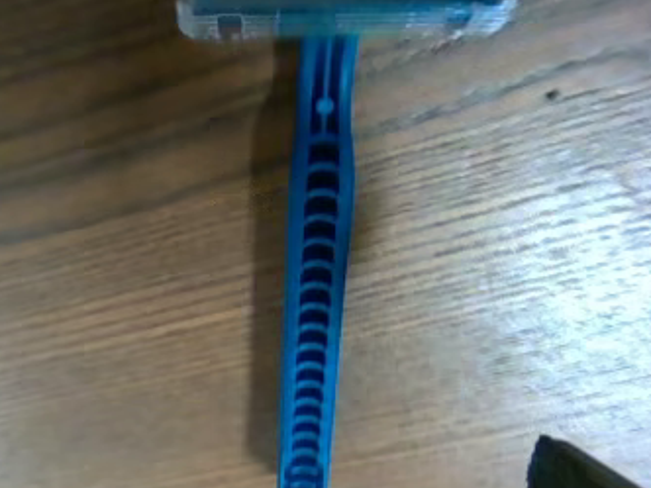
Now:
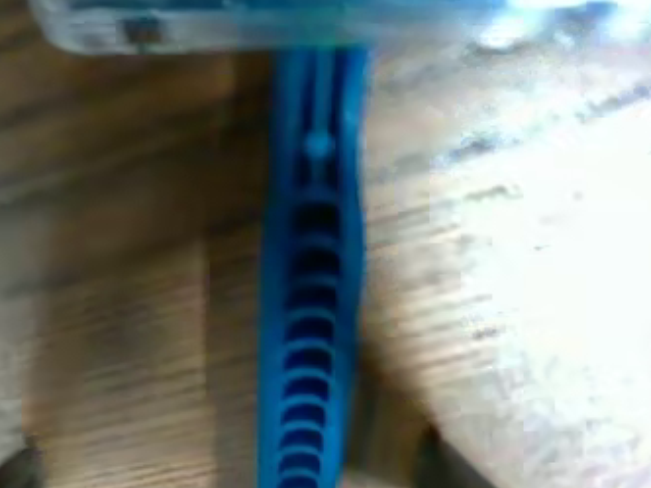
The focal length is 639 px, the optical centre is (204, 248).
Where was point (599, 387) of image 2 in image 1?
[529, 298]
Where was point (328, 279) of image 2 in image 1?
[332, 194]
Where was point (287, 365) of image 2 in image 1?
[304, 257]
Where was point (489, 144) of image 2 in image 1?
[436, 113]
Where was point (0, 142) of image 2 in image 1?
[126, 106]
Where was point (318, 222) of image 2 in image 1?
[326, 155]
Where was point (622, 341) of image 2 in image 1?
[541, 261]
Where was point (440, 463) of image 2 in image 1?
on the gripper
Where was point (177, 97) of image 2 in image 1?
[238, 78]
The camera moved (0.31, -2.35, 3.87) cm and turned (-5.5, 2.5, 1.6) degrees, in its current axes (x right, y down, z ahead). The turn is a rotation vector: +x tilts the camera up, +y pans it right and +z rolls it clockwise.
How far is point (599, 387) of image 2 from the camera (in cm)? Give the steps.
Match in image 1: (529, 298)
Lens distortion: small
With the camera's turn undone = (529, 298) rotated by (5.5, -2.5, -1.6) degrees = (494, 228)
Parallax in y = 228 - 387 = -159 px
Pixels from centre = 228 - 248 = -20 px
Depth = (focal length * move down - pixels from centre * move ahead) / parallax = (639 * (-2.35) - (-20) * 3.87) / (-159) = (-1501.65 - (-77.4)) / (-159) = -1424.25 / (-159) = 9.0 cm
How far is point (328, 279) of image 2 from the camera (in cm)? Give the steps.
Match in image 1: (332, 194)
Lens distortion: small
With the camera's turn undone = (332, 194) rotated by (5.5, -2.5, -1.6) degrees = (302, 129)
Parallax in y = 129 - 279 = -150 px
Pixels from centre = 129 - 248 = -119 px
Depth = (focal length * move down - pixels from centre * move ahead) / parallax = (639 * (-2.35) - (-119) * 3.87) / (-150) = (-1501.65 - (-460.53)) / (-150) = -1041.12 / (-150) = 6.9 cm
